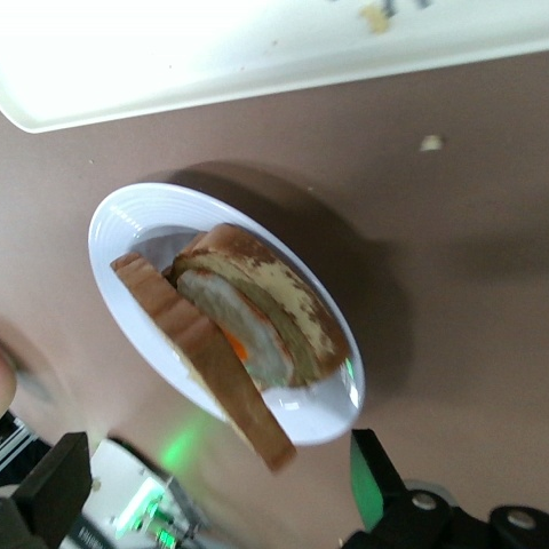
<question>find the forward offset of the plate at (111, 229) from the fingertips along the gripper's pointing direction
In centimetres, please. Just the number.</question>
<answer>14.7</answer>
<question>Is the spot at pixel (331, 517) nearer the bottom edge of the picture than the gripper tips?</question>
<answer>yes</answer>
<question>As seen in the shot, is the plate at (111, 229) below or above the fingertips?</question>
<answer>above</answer>
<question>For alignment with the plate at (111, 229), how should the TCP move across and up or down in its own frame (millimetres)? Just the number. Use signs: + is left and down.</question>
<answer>+82, -75</answer>
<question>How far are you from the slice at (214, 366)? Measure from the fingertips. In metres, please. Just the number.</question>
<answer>0.053</answer>
